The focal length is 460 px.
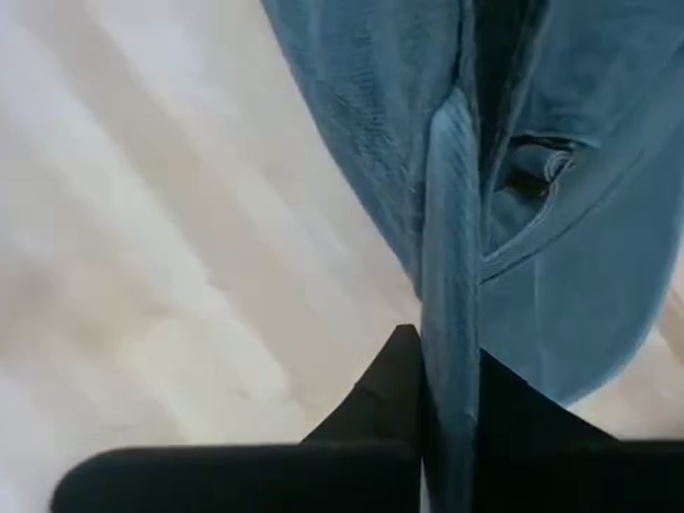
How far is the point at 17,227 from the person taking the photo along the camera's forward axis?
36.2 centimetres

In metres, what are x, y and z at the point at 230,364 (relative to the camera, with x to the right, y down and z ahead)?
(-0.082, 0.080, 0.349)

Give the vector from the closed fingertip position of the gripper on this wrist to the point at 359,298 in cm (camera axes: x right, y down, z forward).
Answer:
(-0.5, 1.0, 22.4)

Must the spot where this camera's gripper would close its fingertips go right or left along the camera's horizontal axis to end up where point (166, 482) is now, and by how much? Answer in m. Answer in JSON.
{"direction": "left", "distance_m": 0.032}

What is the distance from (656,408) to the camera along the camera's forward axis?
0.311m

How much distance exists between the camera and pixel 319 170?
1.081 feet

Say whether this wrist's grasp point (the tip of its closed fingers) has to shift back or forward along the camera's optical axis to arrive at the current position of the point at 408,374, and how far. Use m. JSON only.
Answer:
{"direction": "back", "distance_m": 0.030}

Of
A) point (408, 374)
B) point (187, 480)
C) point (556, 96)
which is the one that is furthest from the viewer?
point (556, 96)

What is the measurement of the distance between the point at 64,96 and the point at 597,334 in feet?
1.369

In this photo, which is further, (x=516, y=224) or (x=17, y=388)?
(x=17, y=388)

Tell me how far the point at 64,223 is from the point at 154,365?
12.5 cm

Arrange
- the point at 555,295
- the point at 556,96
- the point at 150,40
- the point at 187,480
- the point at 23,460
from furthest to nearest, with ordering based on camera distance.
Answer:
the point at 23,460, the point at 150,40, the point at 555,295, the point at 556,96, the point at 187,480

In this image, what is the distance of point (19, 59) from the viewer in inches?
13.84

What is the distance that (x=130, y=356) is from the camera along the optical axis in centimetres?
35.8

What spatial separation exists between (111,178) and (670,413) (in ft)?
1.440

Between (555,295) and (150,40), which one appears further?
(150,40)

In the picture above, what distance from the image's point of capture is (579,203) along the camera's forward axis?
286mm

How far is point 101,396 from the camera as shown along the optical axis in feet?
1.193

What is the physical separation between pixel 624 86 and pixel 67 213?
39.4 cm

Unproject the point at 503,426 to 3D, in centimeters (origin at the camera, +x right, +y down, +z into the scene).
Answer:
(2.2, 2.3, 6.0)

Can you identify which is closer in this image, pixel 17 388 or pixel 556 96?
pixel 556 96

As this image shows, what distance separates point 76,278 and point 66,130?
0.109 m

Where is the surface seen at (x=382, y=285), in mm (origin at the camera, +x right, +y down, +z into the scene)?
(30, 21, 330)

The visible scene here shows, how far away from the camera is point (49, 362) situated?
0.367 metres

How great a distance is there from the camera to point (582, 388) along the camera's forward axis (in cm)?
31.3

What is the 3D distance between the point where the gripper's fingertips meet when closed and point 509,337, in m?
0.229

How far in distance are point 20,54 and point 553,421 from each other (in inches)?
16.75
